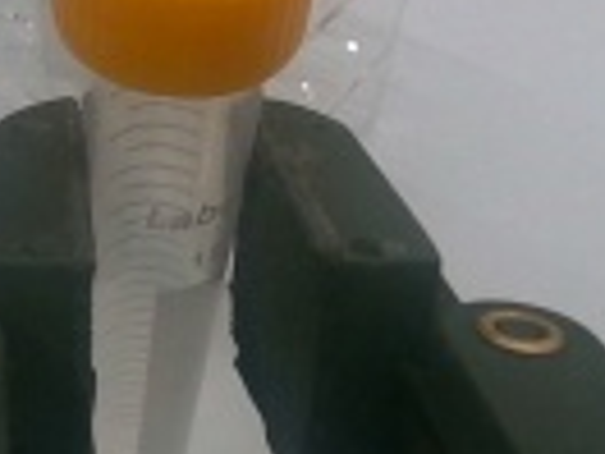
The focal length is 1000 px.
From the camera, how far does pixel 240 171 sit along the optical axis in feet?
0.283

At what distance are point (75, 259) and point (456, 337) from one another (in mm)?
29

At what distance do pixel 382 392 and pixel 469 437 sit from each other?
0.46 inches

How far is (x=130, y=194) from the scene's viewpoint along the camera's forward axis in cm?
8.4

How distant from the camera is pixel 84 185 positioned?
0.085m

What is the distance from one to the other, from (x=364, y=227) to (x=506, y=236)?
0.694 feet

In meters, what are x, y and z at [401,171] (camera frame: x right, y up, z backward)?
(0.027, 0.016, -0.298)

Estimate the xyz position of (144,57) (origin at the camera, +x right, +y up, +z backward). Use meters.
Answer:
(-0.011, 0.012, -0.070)

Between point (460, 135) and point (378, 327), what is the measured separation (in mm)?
240

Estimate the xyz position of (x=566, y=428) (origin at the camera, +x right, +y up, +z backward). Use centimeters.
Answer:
(1.6, -1.3, -6.8)

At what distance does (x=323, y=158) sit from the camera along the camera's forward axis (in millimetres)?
92

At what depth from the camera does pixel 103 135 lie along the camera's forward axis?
8.0 centimetres

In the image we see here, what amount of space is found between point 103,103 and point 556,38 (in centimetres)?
29.8

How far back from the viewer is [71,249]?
0.075m

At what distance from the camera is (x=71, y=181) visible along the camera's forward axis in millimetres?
85

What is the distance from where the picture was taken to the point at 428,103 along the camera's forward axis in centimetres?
32.1

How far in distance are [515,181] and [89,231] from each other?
23.8cm

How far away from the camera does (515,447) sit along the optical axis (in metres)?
0.065
